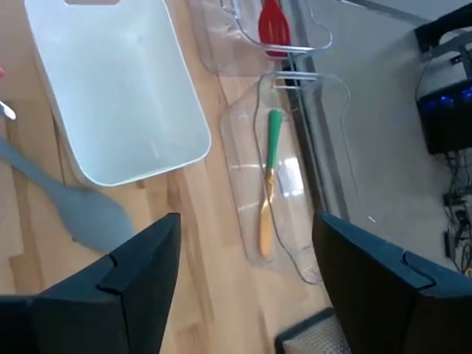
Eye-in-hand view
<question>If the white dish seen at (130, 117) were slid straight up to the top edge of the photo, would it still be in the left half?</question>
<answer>yes</answer>
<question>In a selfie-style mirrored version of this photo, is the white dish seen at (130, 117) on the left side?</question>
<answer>no</answer>
